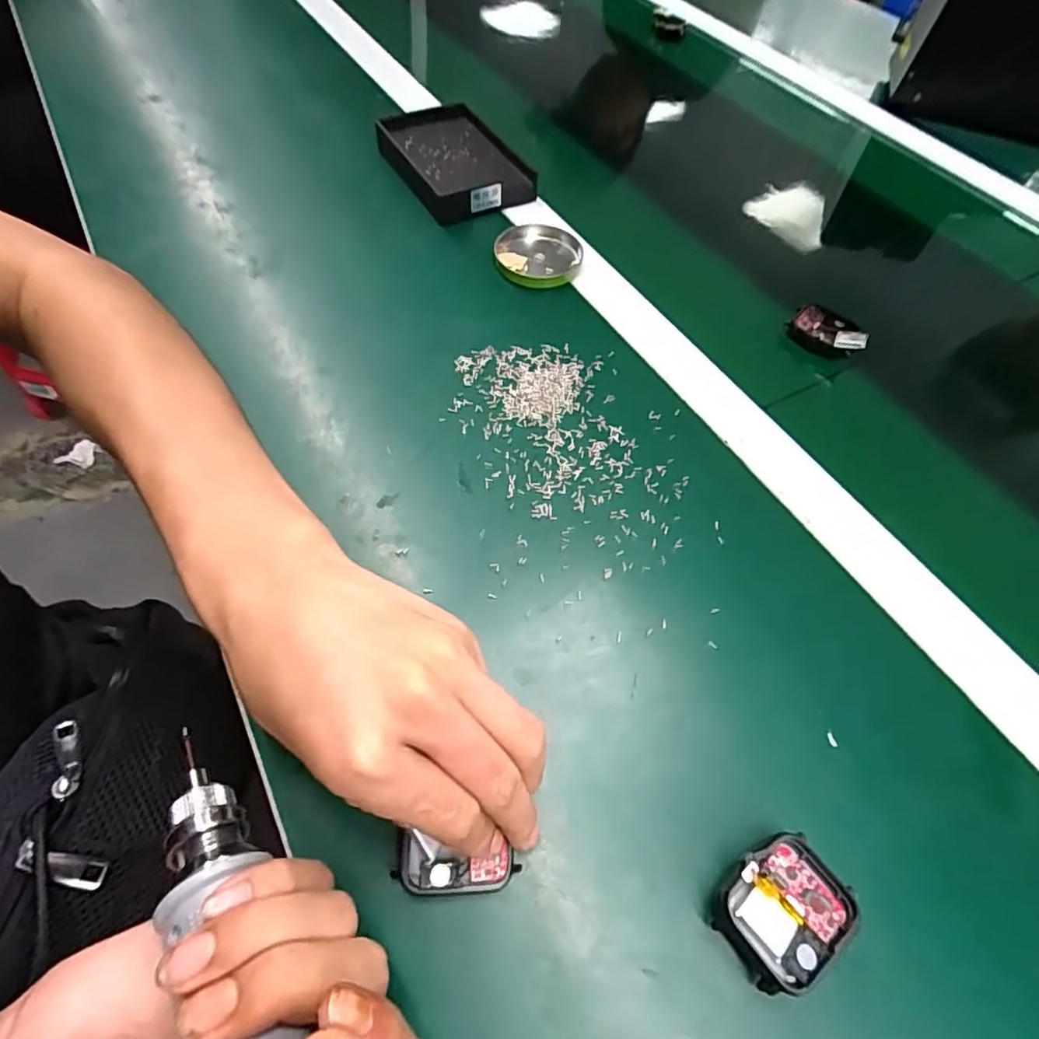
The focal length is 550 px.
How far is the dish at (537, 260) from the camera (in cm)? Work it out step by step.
Opposite edges: (492, 253), (583, 253)
Actual size ~ 6.8 cm
Apparent size = 583 - 492 = 91 px
Depth = focal length * actual size / apparent size = 550 * 6.8 / 91 = 41.1 cm
